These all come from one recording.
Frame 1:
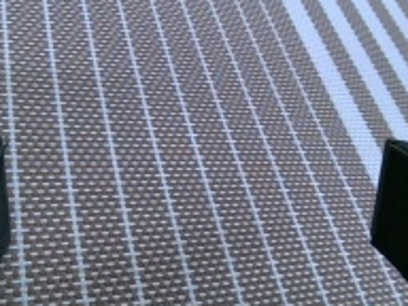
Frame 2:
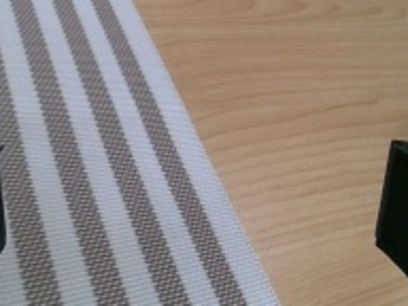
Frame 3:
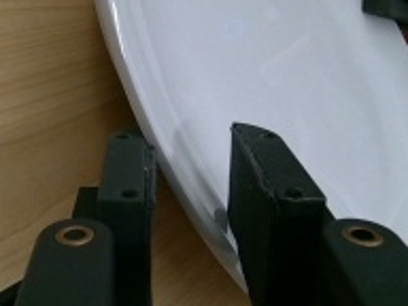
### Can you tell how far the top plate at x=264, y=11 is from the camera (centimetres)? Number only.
20.9

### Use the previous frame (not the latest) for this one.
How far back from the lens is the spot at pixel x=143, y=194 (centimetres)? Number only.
19.0

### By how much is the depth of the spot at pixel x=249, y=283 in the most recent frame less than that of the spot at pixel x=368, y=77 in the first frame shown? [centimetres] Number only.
11.2

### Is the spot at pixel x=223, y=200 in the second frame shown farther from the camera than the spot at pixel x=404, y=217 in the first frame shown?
Yes.

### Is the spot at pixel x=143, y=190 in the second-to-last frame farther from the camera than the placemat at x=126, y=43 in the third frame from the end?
Yes.

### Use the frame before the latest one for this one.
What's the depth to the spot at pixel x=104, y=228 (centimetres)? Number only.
17.4

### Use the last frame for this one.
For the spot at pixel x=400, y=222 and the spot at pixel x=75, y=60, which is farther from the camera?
spot at pixel x=400, y=222

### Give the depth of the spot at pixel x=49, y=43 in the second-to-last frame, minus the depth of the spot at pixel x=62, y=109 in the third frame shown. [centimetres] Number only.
8.2

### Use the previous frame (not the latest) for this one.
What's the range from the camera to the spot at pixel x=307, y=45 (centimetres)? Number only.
31.5

